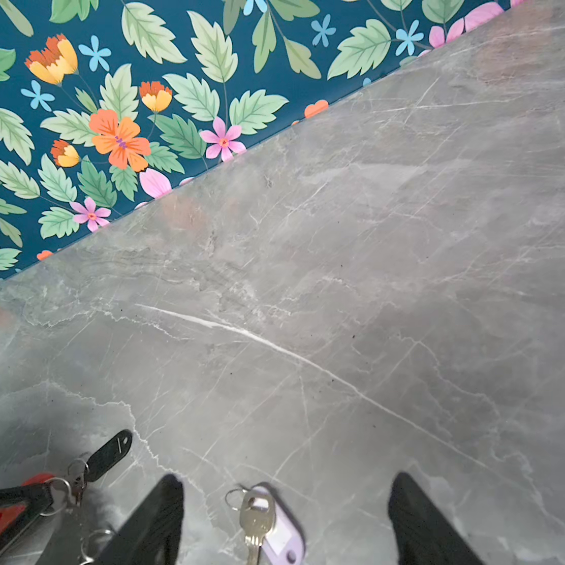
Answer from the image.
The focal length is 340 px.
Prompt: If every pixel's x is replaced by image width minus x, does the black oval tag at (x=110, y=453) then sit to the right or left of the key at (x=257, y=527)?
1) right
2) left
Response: 1) right

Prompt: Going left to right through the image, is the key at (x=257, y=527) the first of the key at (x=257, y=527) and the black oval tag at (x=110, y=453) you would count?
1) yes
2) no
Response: 2) no

